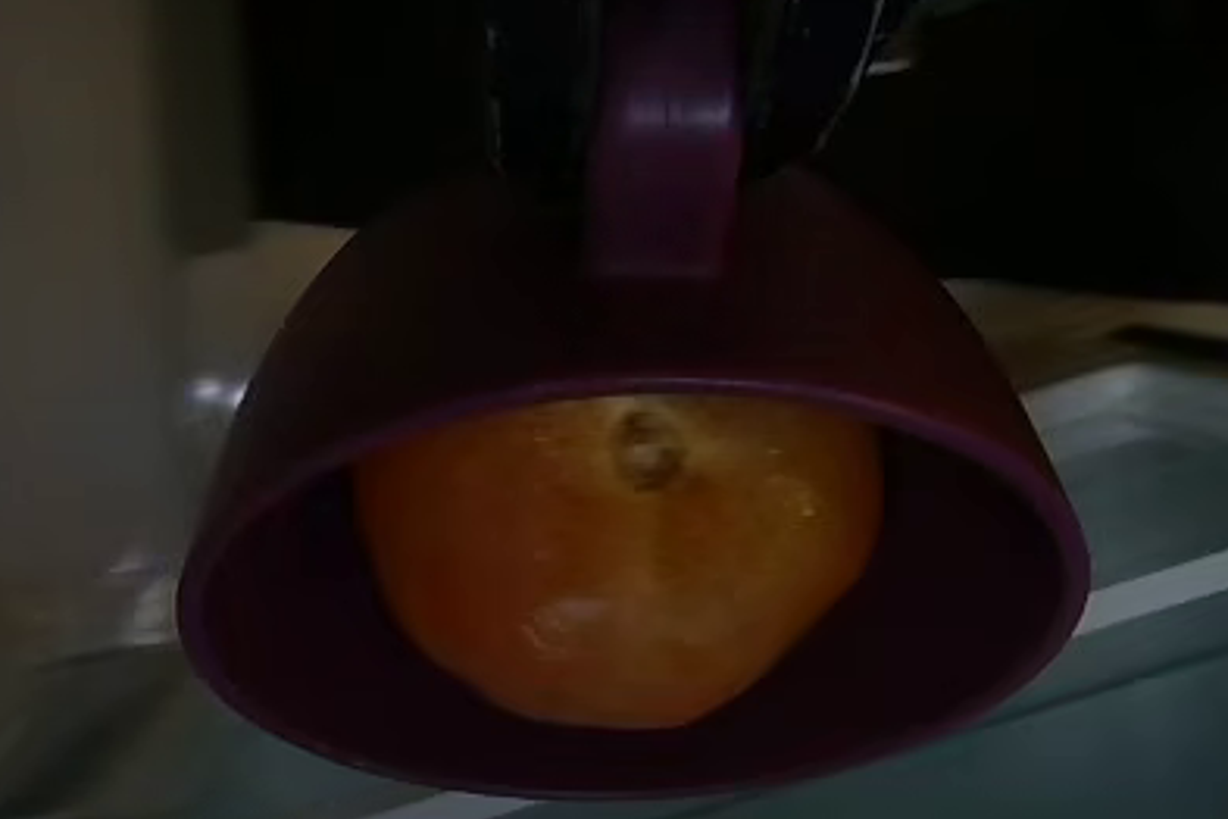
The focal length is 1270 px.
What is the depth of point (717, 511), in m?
0.11
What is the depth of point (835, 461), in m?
0.12
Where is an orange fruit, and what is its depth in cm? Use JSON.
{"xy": [607, 561], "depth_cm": 10.9}
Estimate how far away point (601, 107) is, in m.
0.08
